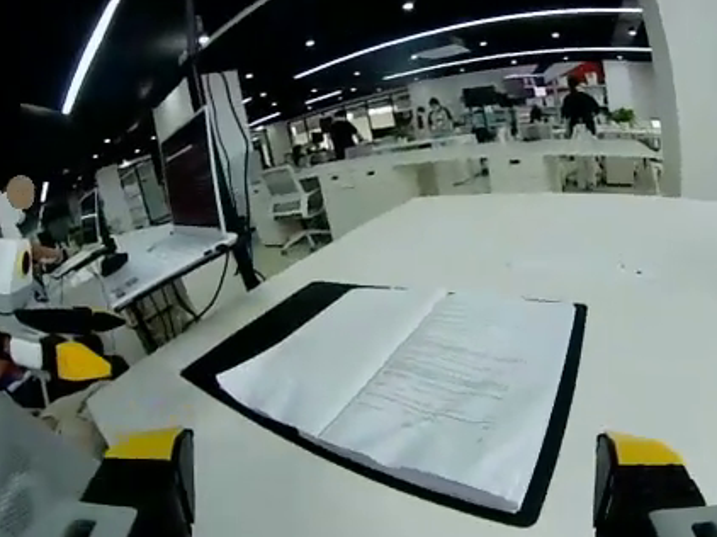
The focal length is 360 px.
Let me know the depth of point (204, 180). Report lengths in centimeters. Answer: 60.9 centimetres.
Do you think point (124, 257) or point (454, 186) is closer to the camera? Answer: Point (124, 257).
Find the depth of point (490, 213). Report lengths in centimeters. Answer: 88.8 centimetres.
How far from the camera would you say point (478, 456) is? Report lengths in centimeters. Answer: 23.4 centimetres.
How far does the camera sit from point (547, 497)? Report lengths in centimeters. Answer: 19.2 centimetres.
Guess how far point (498, 182) is from the lens. Report lengths in centimeters. Answer: 228.9 centimetres.
